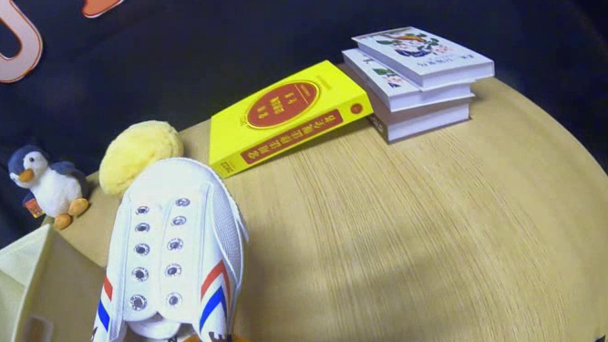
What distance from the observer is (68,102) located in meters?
0.62

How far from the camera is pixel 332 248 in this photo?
1.039 ft

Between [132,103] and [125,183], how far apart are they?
362mm

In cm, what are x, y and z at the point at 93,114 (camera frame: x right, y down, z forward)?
(-55.5, -20.4, 66.2)

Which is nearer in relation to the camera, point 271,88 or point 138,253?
point 138,253

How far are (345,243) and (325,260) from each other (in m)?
0.03

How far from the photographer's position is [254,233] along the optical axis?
0.36 metres

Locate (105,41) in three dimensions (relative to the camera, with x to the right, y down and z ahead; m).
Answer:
(-0.426, -0.379, 0.532)

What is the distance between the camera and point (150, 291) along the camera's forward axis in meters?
0.12

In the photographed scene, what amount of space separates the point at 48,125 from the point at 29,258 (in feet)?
2.15

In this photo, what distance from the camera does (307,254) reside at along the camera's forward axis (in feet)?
1.04

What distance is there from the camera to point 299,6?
567 millimetres

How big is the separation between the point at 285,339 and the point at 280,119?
0.35 metres

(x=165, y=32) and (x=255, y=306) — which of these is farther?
(x=165, y=32)

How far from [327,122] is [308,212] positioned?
158 millimetres

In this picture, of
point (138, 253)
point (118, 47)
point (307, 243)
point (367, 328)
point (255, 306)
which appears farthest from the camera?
point (118, 47)

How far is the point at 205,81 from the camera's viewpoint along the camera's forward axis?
2.170ft

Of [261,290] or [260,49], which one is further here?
[260,49]

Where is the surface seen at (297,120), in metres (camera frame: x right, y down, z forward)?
(-0.007, -0.083, 0.431)

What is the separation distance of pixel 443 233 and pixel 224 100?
59.7 cm

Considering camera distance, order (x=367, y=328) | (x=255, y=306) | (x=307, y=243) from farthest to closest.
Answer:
(x=307, y=243) → (x=255, y=306) → (x=367, y=328)

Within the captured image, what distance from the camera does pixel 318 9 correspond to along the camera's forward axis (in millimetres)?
576

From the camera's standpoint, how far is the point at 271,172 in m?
0.44
